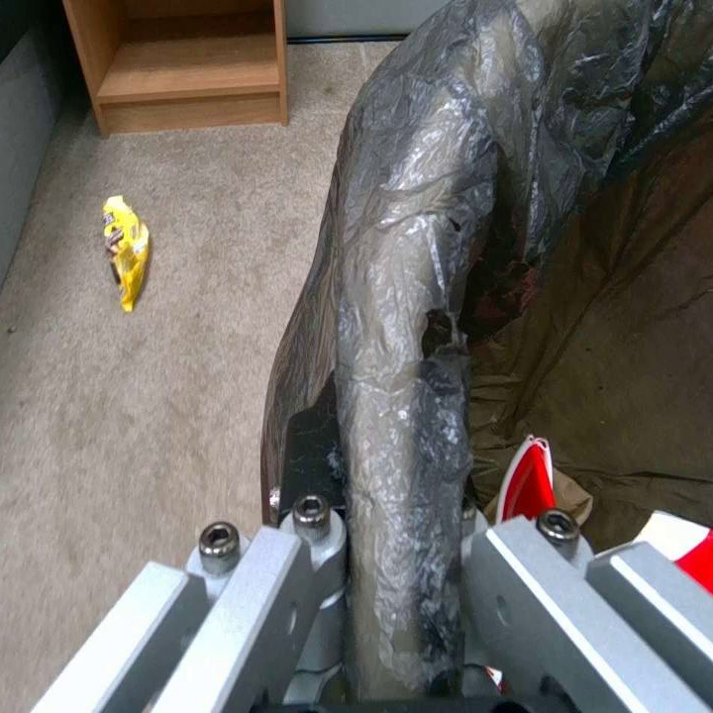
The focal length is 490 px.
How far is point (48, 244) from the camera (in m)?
0.832
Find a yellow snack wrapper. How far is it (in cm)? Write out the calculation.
Position in the image: (126, 234)
Opposite edges: (119, 195), (136, 297)
Size in the image = √((136 - 119)² + (297 - 195)²) = 103 px
Physical size ≈ 17.6 cm
Distance from the camera = focal length · physical size / size in the image = 490 · 17.6 / 103 = 83.7 cm
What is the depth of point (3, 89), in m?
0.814
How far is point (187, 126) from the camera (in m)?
1.024
